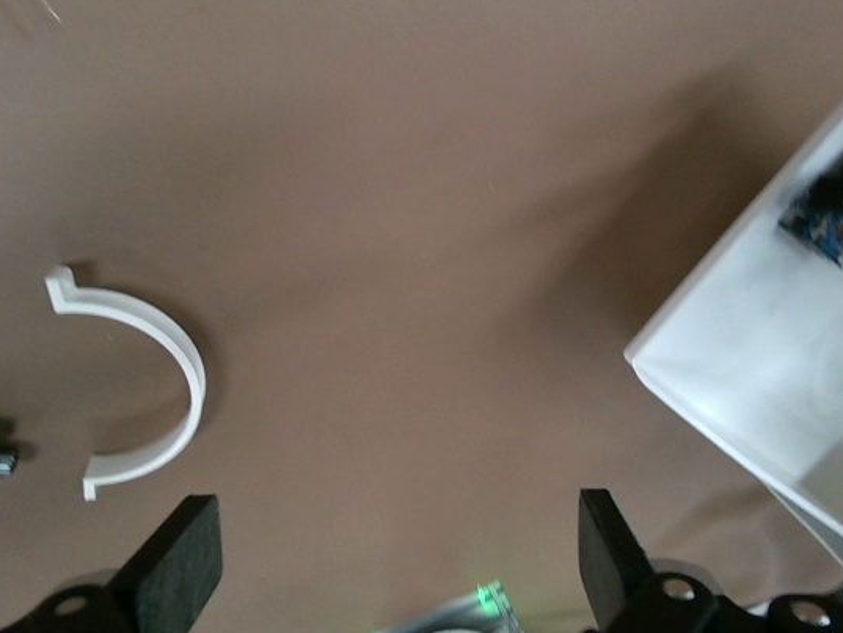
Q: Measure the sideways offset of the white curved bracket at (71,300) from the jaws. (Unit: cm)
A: Looks like 24.5 centimetres left.
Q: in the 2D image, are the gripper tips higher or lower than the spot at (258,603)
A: The gripper tips are higher in the 2D image.
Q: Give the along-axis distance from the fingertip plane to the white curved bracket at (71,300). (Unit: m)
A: 0.254 metres or so.
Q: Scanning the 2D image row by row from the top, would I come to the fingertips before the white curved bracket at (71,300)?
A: No.
